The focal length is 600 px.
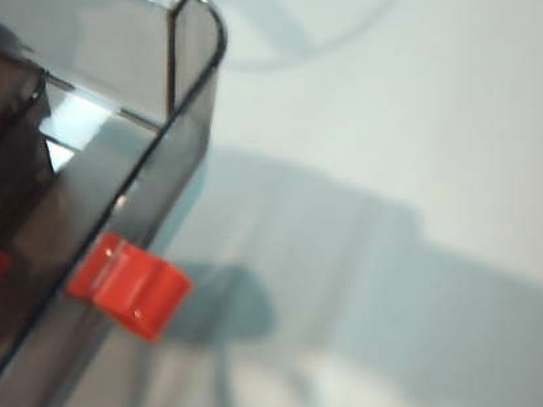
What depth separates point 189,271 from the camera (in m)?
0.221

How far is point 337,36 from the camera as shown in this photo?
0.302 meters

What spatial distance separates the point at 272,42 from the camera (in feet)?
0.959

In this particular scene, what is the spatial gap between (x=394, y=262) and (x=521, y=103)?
0.390 ft

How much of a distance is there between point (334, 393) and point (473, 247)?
3.50 inches

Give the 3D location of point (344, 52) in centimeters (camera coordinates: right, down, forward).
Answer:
(3.5, -7.3, 29.7)

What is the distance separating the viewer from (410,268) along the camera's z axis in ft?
0.779

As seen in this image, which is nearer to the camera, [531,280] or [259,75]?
[531,280]

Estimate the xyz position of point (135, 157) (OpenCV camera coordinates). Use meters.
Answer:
(-0.055, -0.018, 0.243)

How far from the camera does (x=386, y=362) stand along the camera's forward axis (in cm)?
21.4

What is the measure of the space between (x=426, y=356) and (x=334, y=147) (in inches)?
3.84

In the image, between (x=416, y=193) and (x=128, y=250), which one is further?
(x=416, y=193)

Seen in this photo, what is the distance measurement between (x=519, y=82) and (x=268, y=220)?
157 mm

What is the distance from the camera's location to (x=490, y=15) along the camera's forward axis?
13.02 inches

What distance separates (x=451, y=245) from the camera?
24.7 cm

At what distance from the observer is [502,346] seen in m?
0.225

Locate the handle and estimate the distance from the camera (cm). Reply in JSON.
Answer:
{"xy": [130, 287], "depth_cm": 12.8}

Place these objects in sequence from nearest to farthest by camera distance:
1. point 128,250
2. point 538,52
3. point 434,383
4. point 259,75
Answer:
1. point 128,250
2. point 434,383
3. point 259,75
4. point 538,52
